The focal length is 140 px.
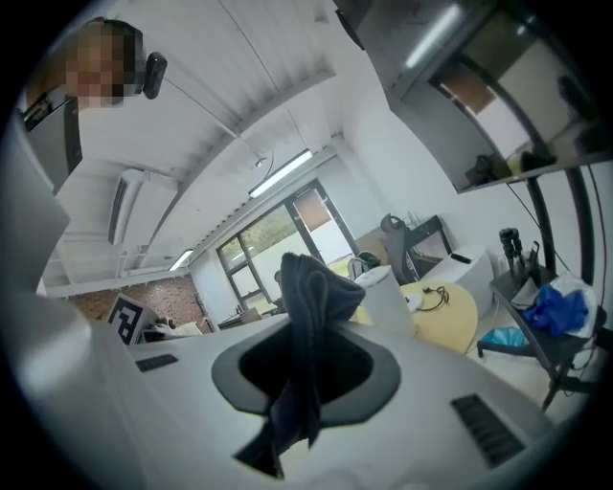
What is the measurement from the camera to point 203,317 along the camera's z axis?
3482 mm

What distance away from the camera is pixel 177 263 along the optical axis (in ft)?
9.081

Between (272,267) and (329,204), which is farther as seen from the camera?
(272,267)

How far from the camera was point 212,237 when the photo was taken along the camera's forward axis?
342.9 centimetres

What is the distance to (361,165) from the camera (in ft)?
7.423

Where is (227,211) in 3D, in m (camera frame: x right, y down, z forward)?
(-1.900, -0.709, 3.044)

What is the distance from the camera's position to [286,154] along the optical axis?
233.7cm

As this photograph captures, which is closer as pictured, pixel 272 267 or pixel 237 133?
pixel 237 133

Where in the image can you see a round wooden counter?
(453, 317)

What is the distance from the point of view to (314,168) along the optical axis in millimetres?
2860

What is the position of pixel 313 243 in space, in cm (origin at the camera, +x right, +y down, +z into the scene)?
(9.8, 2.6, 316.1)

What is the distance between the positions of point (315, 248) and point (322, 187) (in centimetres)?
134.2

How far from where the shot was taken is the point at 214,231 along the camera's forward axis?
340.7 cm

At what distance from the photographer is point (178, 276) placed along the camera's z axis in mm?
3412

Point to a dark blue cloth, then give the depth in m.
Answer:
[308,298], 0.087 m

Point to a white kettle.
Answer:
[383,300]

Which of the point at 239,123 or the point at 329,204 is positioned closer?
the point at 239,123

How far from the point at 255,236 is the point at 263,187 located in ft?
5.656

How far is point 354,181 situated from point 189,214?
333.7 centimetres

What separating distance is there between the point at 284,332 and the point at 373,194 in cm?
256.6
